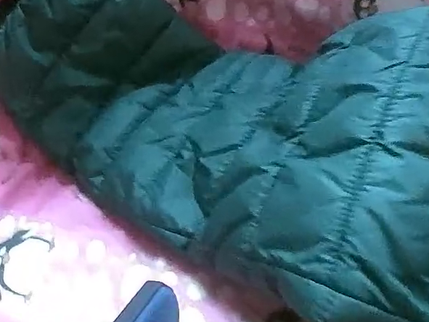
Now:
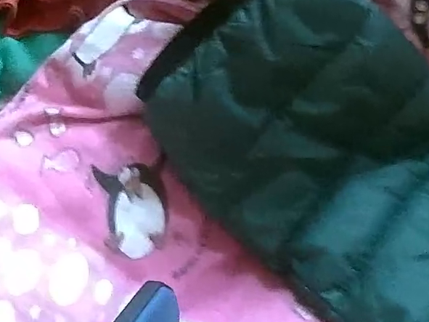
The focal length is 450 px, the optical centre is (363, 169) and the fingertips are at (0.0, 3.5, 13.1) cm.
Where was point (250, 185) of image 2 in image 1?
[48, 108]
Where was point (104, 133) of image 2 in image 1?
out of view
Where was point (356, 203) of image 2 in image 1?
[117, 114]
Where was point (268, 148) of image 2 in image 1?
[54, 80]
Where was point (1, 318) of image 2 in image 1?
out of view
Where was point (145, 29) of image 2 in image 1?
out of view
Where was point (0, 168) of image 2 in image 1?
out of view
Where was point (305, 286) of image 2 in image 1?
[81, 175]
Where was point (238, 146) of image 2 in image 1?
[36, 80]
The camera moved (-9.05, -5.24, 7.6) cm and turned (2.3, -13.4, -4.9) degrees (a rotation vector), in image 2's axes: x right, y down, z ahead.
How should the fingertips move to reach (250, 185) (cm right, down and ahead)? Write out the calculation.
In image 1: (48, 108)
Lens distortion: too large to triangulate
Estimated depth ≈ 21.4 cm
Right of the camera = (x - centre x) · depth / focal length = (250 - 363) · 21.4 / 450 = -5.4 cm
Down from the camera = (y - centre y) · depth / focal length = (185 - 169) · 21.4 / 450 = 0.8 cm
From the fingertips = (right, down, depth) - fingertips = (-5.4, 0.8, 21.4) - (0.0, 3.5, 13.1) = (-5.4, -2.7, 8.3) cm
Would closing now pinch that exact spot? no
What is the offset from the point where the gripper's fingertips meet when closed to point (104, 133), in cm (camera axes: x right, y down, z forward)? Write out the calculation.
In image 1: out of view, so can't triangulate
Estimated depth ≈ 19.8 cm
Right of the camera ≈ -12.9 cm
Down from the camera ≈ -1.8 cm
From the fingertips = (right, down, depth) - fingertips = (-12.9, -1.8, 19.8) - (0.0, 3.5, 13.1) = (-12.9, -5.3, 6.7) cm
Would closing now pinch that exact spot? no
